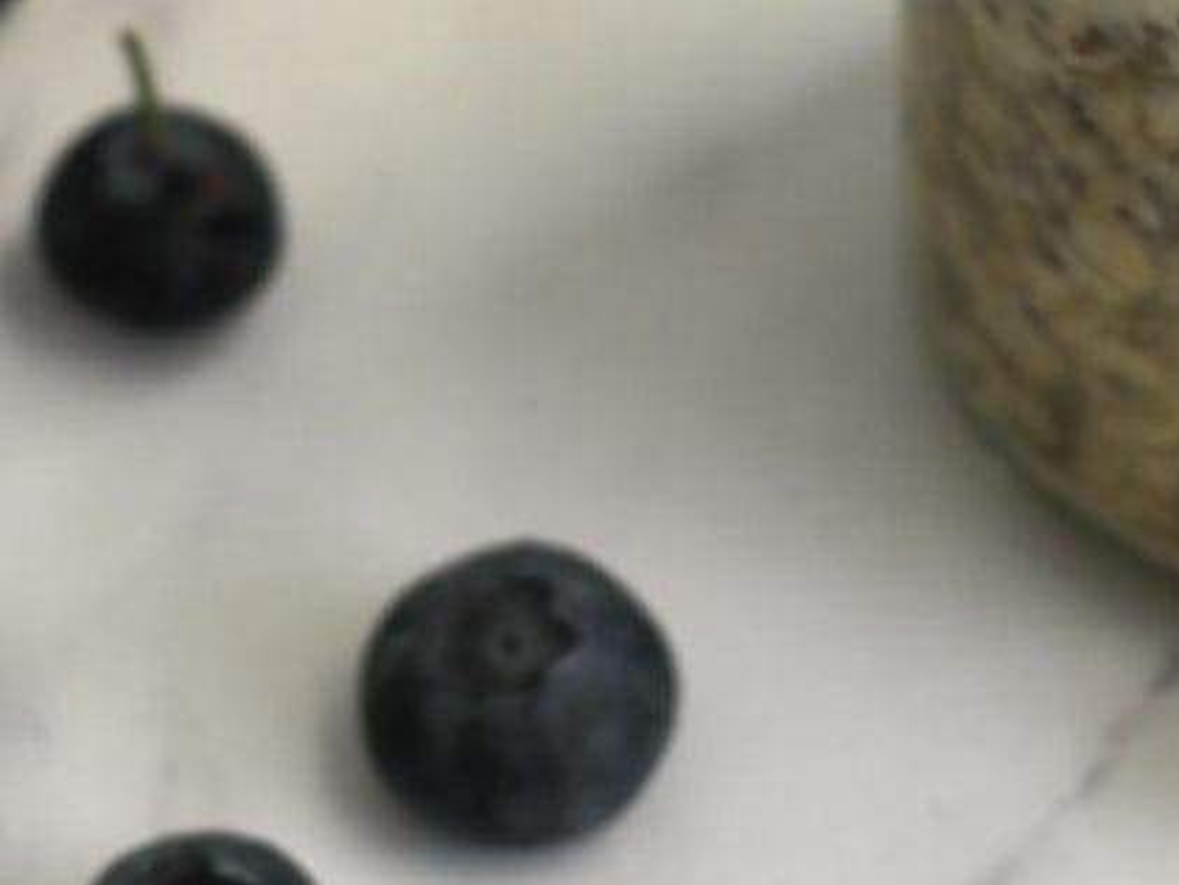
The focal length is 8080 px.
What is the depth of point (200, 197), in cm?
50.2
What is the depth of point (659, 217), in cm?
51.3
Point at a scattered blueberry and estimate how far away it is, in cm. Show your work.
Position in the image: (516, 693)
Edge pixels: (359, 704), (676, 687)
Size in pixels = √((676 - 359)² + (704 - 687)²) = 317 px
Physical size ≈ 1.9 cm
Distance from the camera = focal length × physical size / size in pixels = 8080 × 1.9 / 317 = 48.4 cm
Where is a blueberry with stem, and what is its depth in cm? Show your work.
Position in the image: (158, 214)
Edge pixels: (121, 37), (197, 323)
Size in pixels = √((197 - 121)² + (323 - 37)²) = 296 px
Physical size ≈ 1.8 cm
Distance from the camera = focal length × physical size / size in pixels = 8080 × 1.8 / 296 = 49.1 cm
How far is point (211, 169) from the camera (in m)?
0.504
